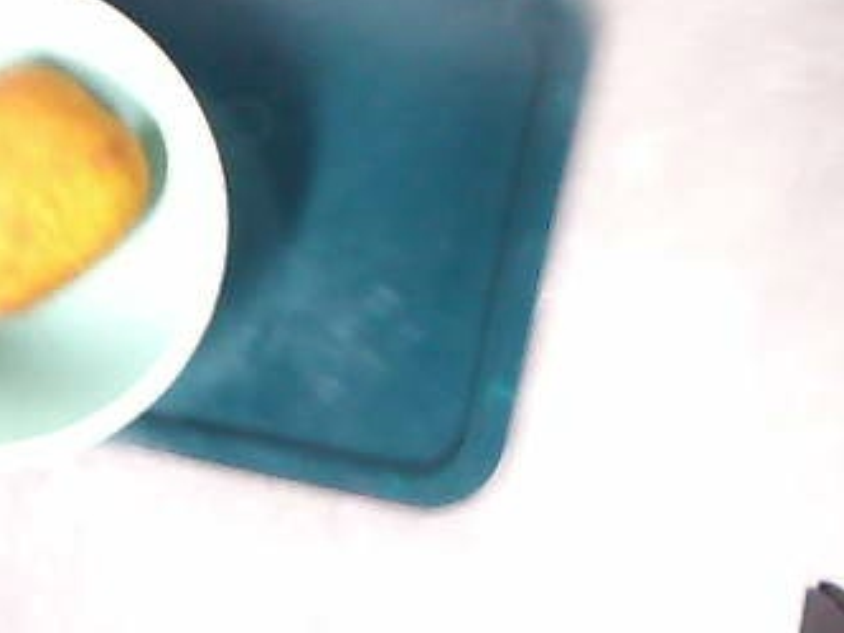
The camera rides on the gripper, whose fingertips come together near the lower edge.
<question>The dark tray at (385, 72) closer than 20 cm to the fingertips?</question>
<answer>no</answer>
